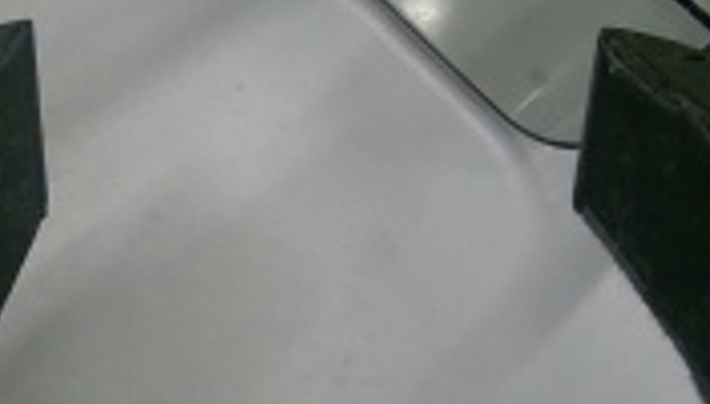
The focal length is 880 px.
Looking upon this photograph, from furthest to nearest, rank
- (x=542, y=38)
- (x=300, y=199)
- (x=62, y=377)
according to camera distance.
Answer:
(x=542, y=38) → (x=300, y=199) → (x=62, y=377)

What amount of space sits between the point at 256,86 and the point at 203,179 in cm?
2.0

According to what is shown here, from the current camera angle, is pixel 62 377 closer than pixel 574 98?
Yes

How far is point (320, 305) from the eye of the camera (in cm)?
13.5

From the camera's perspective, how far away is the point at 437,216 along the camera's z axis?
0.480 feet

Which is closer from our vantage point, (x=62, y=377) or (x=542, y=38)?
(x=62, y=377)

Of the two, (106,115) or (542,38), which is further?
(542,38)

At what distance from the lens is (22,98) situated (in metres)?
0.092

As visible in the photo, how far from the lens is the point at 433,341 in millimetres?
138

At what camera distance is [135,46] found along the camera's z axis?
0.143m

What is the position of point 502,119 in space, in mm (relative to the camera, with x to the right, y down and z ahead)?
(25, -15, 157)

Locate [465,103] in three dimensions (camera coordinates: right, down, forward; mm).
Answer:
(19, -18, 157)

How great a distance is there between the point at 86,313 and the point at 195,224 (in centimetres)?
2.1

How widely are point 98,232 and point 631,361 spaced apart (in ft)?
0.279

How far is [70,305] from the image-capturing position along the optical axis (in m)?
0.124

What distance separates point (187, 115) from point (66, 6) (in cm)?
2.9

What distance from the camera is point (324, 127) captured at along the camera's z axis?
14.7cm

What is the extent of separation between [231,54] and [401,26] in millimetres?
33

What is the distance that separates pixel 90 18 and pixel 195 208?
0.039 m

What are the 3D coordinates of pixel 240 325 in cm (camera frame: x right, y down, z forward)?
(-1.7, 1.8, 13.0)

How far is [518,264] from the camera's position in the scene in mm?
147

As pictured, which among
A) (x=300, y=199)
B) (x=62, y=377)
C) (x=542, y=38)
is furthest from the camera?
(x=542, y=38)

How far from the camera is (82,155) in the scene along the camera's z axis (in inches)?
5.26
